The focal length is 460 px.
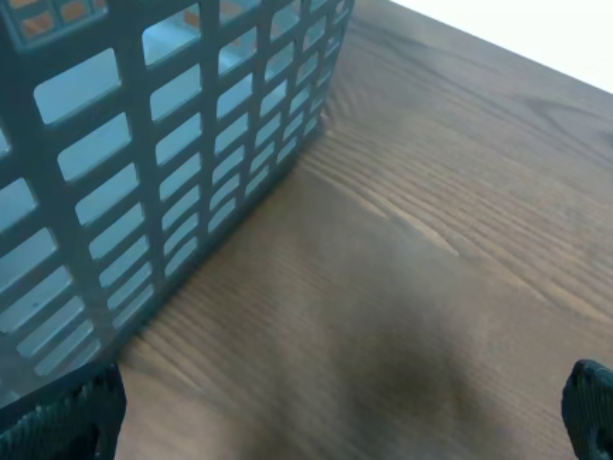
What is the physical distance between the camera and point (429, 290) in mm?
323

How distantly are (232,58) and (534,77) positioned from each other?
448 mm

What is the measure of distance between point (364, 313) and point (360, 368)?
3.8 cm

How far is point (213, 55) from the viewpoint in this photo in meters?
0.179

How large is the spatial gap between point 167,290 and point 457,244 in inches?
8.44

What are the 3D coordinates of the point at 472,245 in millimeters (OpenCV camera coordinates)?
(130, 12, 353)

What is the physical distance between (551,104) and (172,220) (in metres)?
0.444

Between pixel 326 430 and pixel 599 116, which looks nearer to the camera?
pixel 326 430

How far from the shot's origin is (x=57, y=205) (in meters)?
0.149

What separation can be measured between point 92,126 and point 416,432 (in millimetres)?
231

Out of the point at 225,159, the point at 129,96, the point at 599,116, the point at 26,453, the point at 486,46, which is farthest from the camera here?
the point at 486,46

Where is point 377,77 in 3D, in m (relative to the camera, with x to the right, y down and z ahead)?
(0.075, -0.162, 0.480)

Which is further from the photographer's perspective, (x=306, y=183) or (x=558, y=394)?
(x=306, y=183)

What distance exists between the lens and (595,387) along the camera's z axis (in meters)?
0.080

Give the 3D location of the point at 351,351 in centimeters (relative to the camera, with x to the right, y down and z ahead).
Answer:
(2.9, 7.7, 29.0)

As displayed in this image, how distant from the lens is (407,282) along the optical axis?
0.326 m

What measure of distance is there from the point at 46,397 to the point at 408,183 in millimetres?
340

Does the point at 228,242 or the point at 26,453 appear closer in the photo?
the point at 26,453

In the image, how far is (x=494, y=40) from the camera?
559 mm

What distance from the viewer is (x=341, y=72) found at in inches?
18.76

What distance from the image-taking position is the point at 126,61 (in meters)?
0.140

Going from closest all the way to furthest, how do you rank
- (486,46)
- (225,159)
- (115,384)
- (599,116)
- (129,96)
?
1. (115,384)
2. (129,96)
3. (225,159)
4. (599,116)
5. (486,46)

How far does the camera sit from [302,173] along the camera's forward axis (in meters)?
0.382
